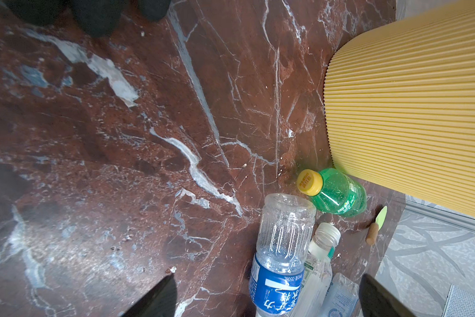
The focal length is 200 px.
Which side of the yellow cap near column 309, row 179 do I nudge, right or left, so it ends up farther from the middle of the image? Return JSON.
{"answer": "left"}
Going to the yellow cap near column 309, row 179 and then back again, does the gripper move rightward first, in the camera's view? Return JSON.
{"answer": "yes"}
